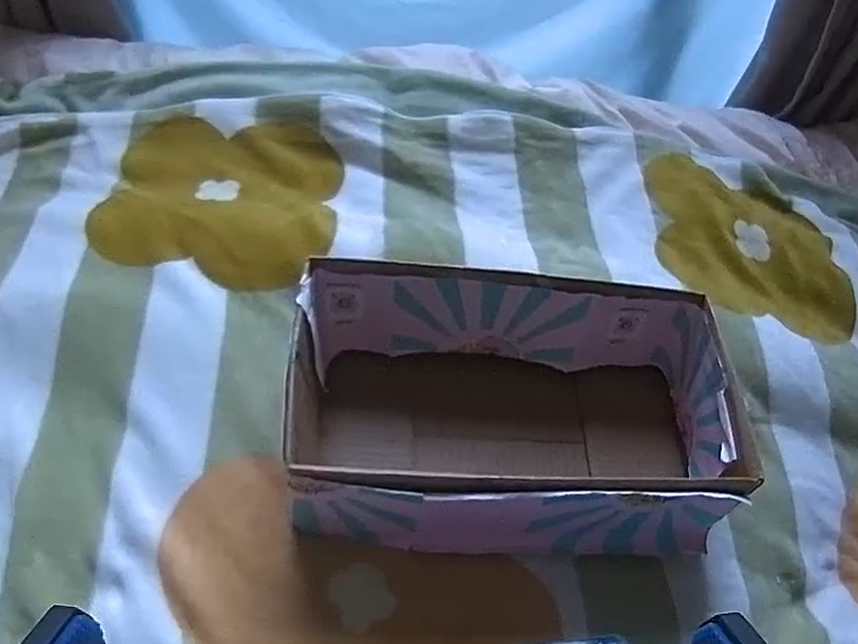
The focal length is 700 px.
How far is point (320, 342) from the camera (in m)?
0.512
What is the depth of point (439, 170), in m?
0.694
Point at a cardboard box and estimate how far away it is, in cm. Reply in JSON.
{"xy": [457, 408], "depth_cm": 55.2}
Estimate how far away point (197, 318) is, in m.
0.555
